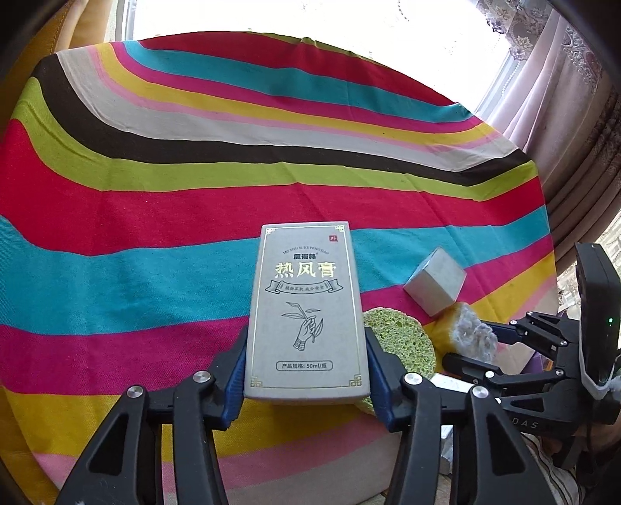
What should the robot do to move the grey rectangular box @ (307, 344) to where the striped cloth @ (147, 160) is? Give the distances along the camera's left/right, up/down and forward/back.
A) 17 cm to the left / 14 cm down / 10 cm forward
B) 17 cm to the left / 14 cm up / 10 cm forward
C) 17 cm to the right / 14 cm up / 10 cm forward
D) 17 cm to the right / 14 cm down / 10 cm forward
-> B)
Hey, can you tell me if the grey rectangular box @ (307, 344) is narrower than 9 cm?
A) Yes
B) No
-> A)
